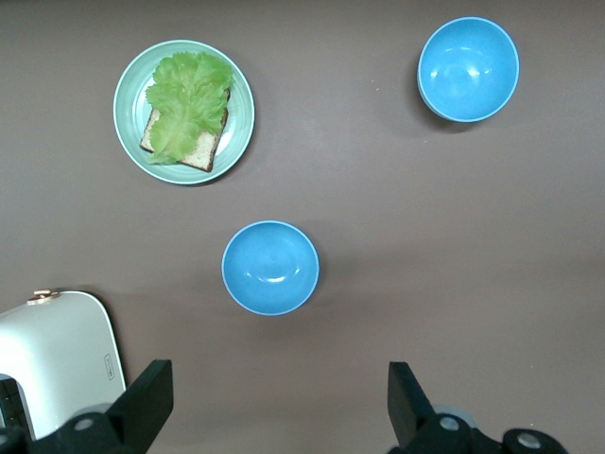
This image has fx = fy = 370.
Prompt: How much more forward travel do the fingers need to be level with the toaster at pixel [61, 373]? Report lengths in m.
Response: 0.266 meters along the approach axis.

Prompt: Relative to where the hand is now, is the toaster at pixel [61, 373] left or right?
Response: Hmm, left.

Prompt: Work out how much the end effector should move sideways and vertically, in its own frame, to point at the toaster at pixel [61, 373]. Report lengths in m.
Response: Move 0.287 meters left and 0.134 meters down.

